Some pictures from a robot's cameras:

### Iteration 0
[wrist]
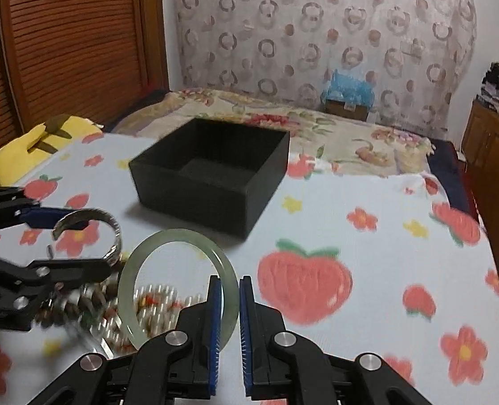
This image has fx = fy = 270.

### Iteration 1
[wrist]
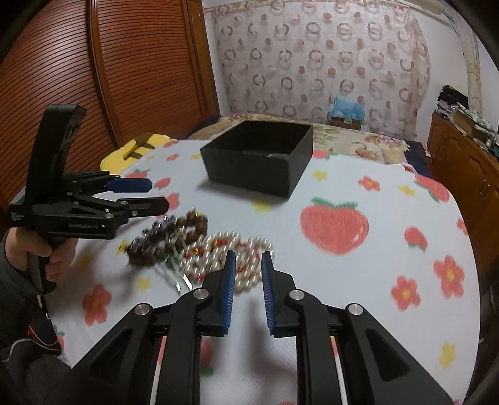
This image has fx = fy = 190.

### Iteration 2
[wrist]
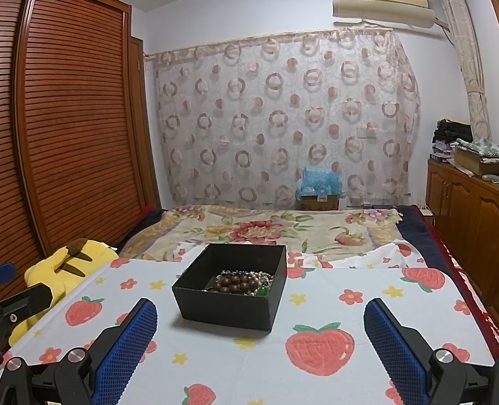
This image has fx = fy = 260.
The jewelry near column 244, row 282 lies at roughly 35.5 centimetres from the camera.
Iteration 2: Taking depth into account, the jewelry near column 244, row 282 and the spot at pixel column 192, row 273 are 7.7 centimetres apart.
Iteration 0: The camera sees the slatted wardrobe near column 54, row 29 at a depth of 65.9 centimetres.
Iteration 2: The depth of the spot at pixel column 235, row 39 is 192.3 centimetres.
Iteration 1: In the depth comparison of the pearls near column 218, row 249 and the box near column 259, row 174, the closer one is the pearls.
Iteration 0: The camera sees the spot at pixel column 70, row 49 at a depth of 77.1 centimetres.
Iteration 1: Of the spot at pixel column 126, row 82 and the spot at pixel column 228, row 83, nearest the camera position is the spot at pixel column 126, row 82.
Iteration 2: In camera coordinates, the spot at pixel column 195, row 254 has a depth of 98.0 centimetres.
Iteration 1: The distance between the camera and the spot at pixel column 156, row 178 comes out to 33.0 centimetres.
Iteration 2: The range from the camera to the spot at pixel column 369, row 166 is 196.9 centimetres.
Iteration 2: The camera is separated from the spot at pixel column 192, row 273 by 35.5 centimetres.
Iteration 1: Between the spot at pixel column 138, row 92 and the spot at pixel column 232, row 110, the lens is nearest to the spot at pixel column 138, row 92.
